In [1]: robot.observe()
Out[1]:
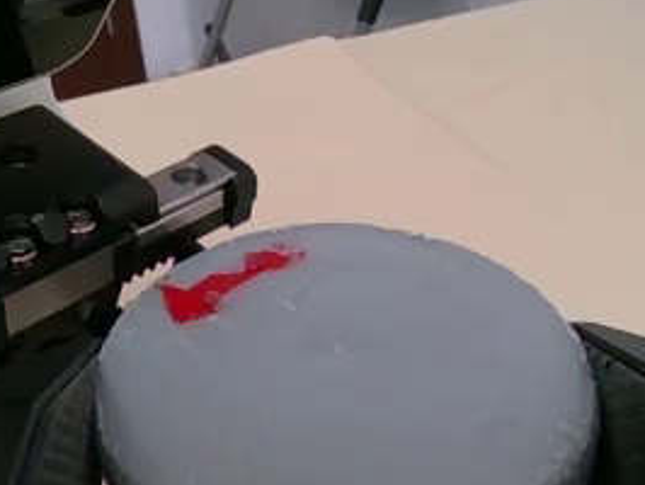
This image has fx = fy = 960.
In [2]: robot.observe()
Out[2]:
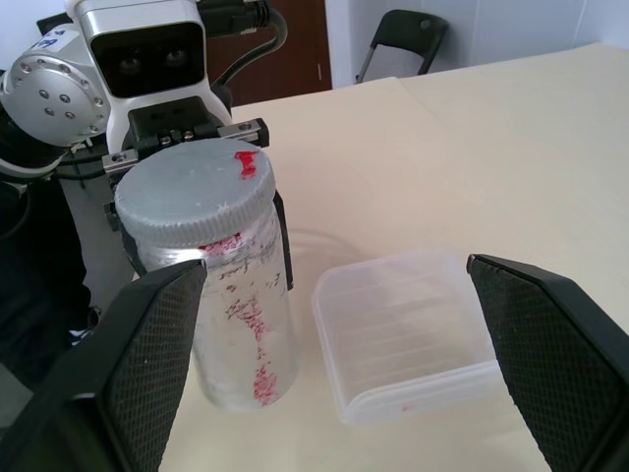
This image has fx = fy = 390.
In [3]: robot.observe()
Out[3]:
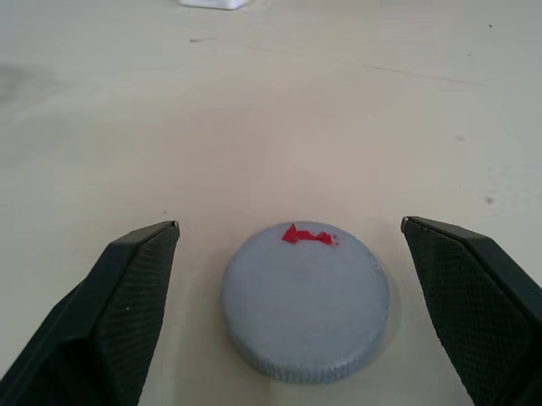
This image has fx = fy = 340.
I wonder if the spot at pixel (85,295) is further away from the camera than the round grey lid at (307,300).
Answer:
Nope
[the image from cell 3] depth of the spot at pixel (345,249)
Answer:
3.8 inches or so.
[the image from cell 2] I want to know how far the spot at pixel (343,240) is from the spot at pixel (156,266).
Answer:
The distance is about 10.0 inches.
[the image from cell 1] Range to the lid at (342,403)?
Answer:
I'd estimate 3.4 inches.
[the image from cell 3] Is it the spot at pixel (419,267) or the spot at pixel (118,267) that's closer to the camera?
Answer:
Should be the spot at pixel (118,267).
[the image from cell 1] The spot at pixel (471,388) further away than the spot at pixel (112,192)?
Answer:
Nope
